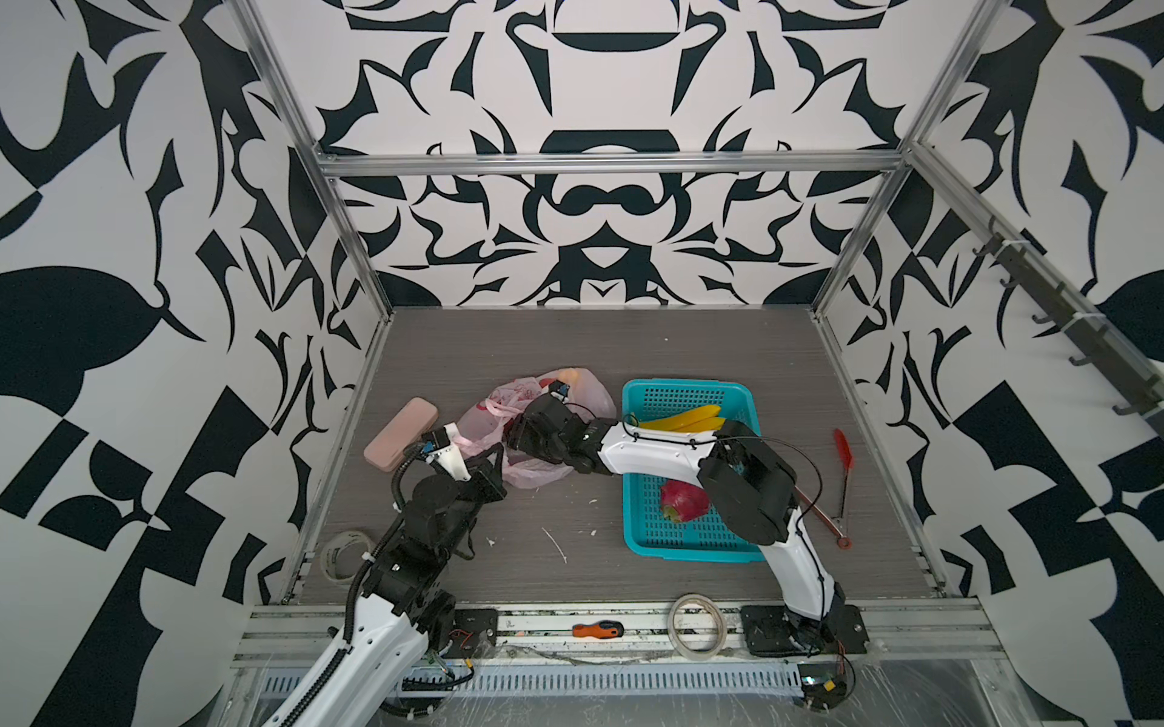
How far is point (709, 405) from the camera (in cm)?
97.6
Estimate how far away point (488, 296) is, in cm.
126.5
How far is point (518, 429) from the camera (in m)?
0.837
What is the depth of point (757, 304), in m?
1.296
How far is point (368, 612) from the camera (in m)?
0.544
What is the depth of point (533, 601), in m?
0.785
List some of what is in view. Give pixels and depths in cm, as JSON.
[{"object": "red kitchen tongs", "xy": [844, 452], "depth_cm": 94.9}]
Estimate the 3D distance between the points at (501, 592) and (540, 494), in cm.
18.5
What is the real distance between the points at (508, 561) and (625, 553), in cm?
22.8
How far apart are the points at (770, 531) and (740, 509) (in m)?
0.042
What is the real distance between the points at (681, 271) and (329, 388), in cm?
89.6
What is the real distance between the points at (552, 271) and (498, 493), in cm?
66.5
